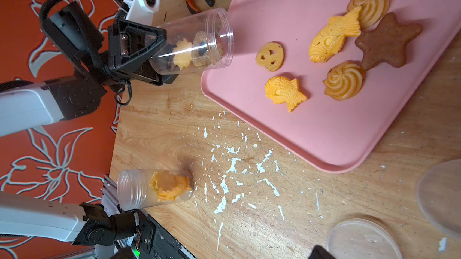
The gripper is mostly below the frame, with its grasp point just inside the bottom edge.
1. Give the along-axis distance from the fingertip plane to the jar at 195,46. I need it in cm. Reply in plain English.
Measured along the approach axis, the fingertips are short of the jar at 195,46 by 24.0 centimetres.
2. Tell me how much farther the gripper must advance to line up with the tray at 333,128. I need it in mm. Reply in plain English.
In the pointing direction, the distance still to close between the jaws and the tray at 333,128 is 151 millimetres.
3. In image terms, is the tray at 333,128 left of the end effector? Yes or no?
No.
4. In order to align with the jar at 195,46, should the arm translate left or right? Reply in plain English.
To bring the tool in line with the jar at 195,46, nudge it left.
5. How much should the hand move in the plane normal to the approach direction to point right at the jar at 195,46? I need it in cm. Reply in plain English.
The in-plane displacement from the gripper axis to the jar at 195,46 amounts to 4.2 centimetres to the left and 9.6 centimetres up.
